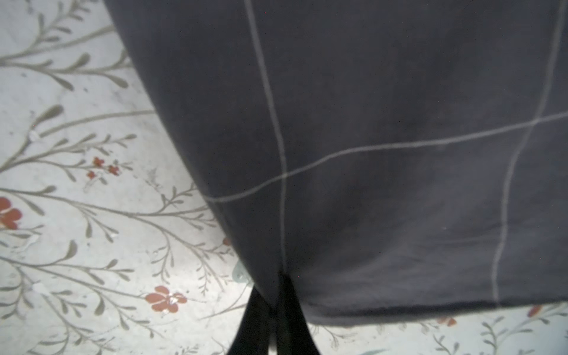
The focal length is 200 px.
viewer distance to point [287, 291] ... 0.081 metres
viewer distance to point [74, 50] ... 0.066 metres
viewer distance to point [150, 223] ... 0.089 metres
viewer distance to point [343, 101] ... 0.071 metres
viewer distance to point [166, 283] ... 0.100 metres
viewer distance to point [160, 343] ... 0.113 metres
